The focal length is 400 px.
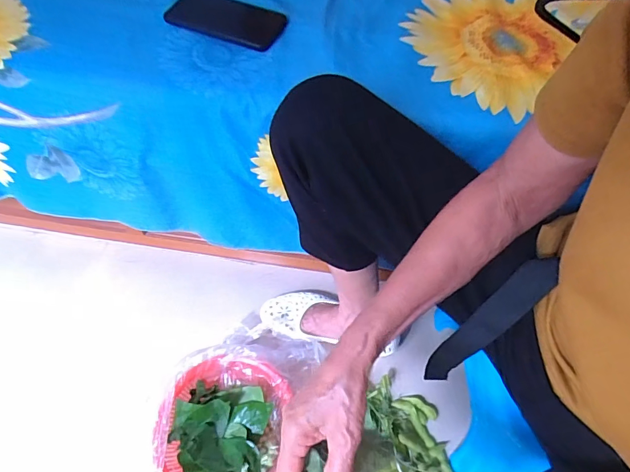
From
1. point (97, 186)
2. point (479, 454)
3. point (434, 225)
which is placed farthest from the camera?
point (97, 186)

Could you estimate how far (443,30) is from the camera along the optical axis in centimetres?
50.9

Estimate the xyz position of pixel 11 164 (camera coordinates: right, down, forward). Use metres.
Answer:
(-0.462, -0.109, 0.598)

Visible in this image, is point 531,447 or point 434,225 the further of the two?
point 531,447

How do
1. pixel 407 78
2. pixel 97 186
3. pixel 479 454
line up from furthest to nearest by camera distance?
1. pixel 97 186
2. pixel 479 454
3. pixel 407 78

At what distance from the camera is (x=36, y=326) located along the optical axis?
0.786 metres

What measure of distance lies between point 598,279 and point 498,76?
304 mm

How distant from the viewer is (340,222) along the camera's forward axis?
0.417m

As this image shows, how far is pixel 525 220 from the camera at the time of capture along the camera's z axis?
0.367 m

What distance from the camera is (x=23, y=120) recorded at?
0.533 meters

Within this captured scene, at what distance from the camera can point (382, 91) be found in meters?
0.465

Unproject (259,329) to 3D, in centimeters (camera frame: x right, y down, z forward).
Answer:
(-9.1, 15.3, 65.0)

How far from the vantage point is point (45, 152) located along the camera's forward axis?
0.569 m

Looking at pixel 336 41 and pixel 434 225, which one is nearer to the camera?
pixel 434 225

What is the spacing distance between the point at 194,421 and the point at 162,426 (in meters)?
0.045

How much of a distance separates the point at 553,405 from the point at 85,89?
615mm

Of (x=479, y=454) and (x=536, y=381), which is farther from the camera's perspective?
(x=479, y=454)

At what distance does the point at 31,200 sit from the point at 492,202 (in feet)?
2.328

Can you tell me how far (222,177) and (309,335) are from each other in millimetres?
292

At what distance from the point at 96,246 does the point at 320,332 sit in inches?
19.44

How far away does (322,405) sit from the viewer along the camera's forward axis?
0.309 m

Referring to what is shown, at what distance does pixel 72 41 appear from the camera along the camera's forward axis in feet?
1.726

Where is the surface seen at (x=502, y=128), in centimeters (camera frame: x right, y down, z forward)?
(21.0, -12.1, 44.8)
